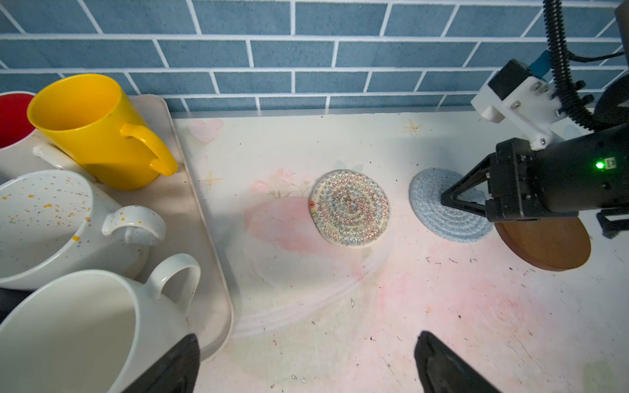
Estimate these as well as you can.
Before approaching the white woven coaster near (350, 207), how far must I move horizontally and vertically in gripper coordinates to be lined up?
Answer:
Move 5.9 cm to the right and 3.6 cm down.
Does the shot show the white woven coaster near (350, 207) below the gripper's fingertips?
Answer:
No.
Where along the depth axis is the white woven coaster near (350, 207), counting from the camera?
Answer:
It's 28.7 cm away.
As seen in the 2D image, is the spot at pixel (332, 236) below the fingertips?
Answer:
No.
